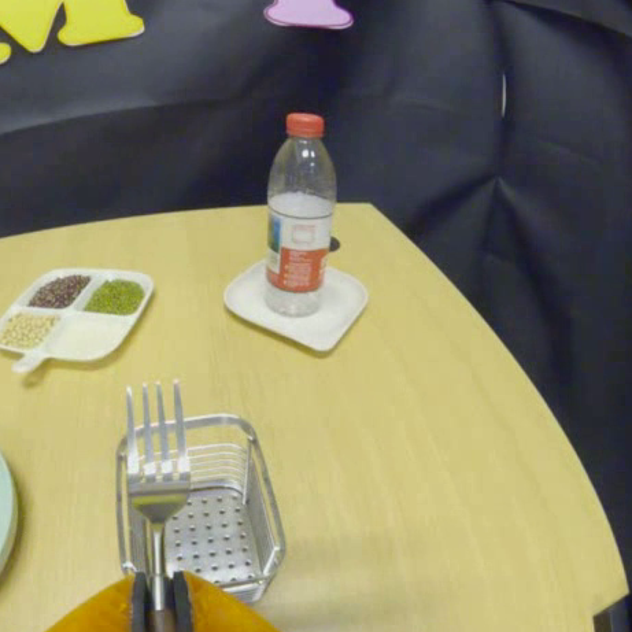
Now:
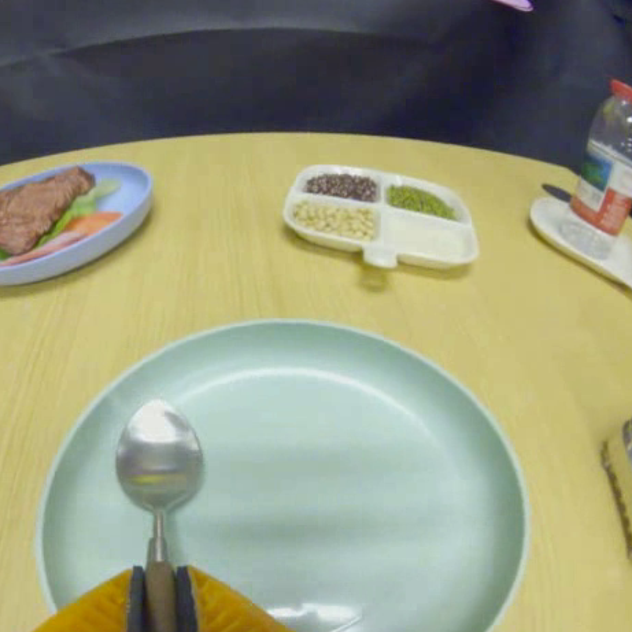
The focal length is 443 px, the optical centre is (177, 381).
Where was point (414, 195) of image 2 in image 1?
[113, 290]
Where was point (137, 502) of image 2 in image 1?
out of view
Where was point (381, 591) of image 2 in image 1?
out of view
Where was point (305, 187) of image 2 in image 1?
[30, 297]
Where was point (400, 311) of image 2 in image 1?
[38, 403]
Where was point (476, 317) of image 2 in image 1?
[94, 401]
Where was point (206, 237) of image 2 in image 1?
out of view
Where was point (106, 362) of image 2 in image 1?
out of view
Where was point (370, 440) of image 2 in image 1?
out of view
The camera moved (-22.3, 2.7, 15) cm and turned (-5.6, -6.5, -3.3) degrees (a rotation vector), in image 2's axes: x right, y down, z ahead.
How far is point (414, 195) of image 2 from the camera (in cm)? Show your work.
In image 1: (113, 290)
Lens distortion: too large to triangulate
Depth ≈ 32.5 cm
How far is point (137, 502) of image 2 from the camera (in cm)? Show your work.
In image 1: out of view, so can't triangulate
Depth ≈ 17.8 cm
